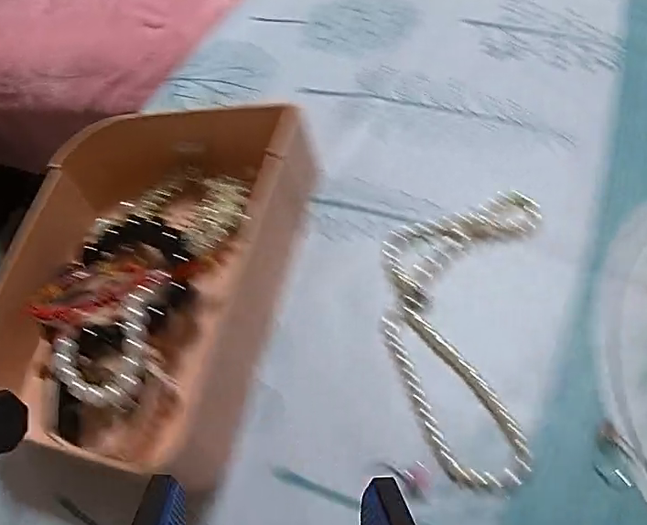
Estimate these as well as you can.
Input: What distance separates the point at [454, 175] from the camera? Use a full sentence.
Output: The distance from the camera to the point at [454, 175] is 0.278 m.
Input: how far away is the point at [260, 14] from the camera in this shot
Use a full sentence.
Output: The estimated depth of the point at [260, 14] from the camera is 0.415 m.
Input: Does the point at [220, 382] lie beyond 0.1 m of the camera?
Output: yes
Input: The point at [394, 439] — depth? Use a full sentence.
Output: The range from the camera to the point at [394, 439] is 0.208 m.
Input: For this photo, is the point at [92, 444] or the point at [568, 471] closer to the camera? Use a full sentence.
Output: The point at [92, 444] and the point at [568, 471] differ in depth, and the closer of them is the point at [568, 471].
